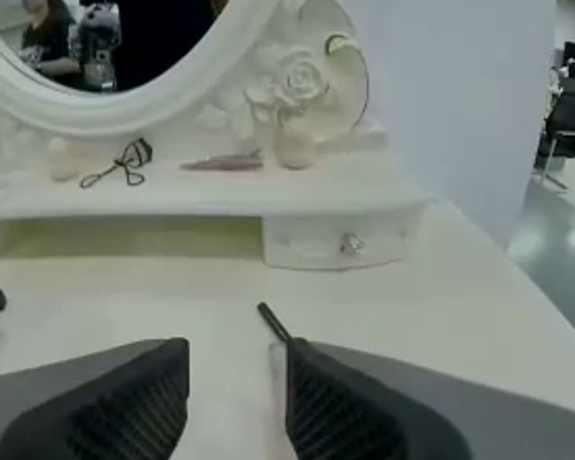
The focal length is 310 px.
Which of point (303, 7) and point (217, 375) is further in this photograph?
point (303, 7)

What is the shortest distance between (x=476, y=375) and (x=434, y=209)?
10.57 inches

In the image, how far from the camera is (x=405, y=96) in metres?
0.397

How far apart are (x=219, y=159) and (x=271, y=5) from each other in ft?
0.634

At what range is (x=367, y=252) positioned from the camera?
341 mm

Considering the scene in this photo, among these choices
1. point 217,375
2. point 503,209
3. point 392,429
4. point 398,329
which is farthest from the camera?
point 503,209

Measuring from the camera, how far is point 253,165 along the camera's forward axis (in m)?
0.359

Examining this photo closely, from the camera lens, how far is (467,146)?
0.458 meters

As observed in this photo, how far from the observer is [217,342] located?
26.9 centimetres

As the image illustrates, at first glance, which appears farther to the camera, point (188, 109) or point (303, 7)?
point (188, 109)

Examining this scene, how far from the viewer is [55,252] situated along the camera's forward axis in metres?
0.360

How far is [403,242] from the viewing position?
0.348 metres

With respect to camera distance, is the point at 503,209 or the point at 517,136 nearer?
the point at 517,136

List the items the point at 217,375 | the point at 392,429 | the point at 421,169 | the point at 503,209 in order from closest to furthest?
the point at 392,429
the point at 217,375
the point at 421,169
the point at 503,209

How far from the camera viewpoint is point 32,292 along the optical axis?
0.296 m

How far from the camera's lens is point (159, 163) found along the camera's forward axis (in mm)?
381

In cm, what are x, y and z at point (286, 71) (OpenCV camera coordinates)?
(0.3, -18.1, 33.5)

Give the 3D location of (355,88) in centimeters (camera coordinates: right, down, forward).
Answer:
(8.5, -16.7, 35.7)

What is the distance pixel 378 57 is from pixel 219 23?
20.2cm

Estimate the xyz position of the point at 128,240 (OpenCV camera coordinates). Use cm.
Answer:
(-21.2, 1.8, 39.1)

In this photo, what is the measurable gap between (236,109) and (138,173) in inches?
5.71

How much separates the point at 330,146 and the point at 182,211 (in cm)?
20.2

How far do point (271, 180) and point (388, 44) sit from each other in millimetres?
234
